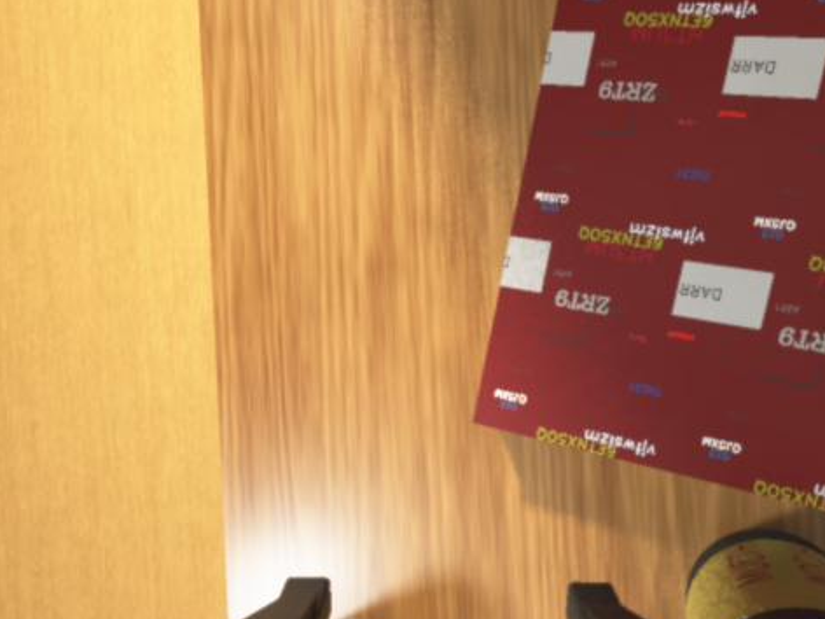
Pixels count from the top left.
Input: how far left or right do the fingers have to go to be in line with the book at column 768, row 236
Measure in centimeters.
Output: 9.6 cm right
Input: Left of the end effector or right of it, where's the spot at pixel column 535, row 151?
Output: right
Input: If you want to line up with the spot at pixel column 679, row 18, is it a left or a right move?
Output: right
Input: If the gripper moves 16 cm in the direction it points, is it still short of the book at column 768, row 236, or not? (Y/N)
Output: N
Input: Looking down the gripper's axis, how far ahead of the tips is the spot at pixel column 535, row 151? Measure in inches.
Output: 4.8 in
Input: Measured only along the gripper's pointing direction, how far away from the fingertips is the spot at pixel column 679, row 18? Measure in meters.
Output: 0.115 m
